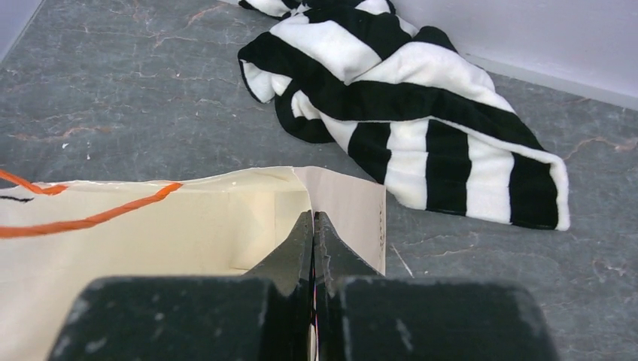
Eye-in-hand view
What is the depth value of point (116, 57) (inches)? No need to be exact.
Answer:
I'd estimate 21 in.
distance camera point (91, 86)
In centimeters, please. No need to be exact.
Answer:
Approximately 53 cm.
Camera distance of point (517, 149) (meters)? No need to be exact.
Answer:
That's 0.42 m.
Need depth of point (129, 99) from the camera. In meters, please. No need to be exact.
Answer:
Looks like 0.51 m.
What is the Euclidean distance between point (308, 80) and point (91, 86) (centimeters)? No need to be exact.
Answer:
Roughly 37 cm in a straight line.
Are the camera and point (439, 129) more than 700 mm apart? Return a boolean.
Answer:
False
